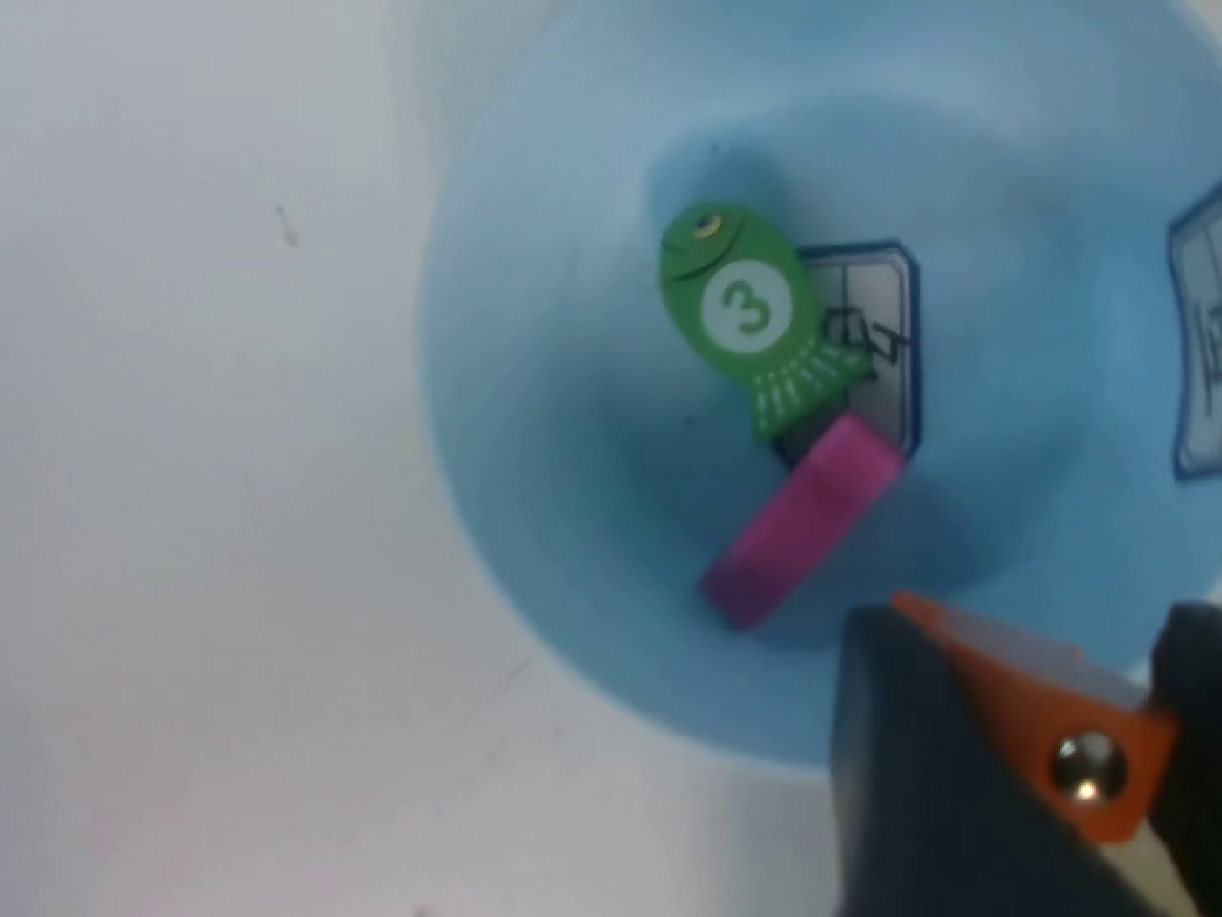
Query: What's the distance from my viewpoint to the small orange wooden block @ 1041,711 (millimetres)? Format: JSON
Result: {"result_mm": 105}
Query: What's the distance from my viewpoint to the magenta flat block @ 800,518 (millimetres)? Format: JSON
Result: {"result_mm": 191}
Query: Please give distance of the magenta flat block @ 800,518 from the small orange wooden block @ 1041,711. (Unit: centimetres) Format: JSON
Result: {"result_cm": 9}
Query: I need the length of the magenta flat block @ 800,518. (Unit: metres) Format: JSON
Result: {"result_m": 0.04}
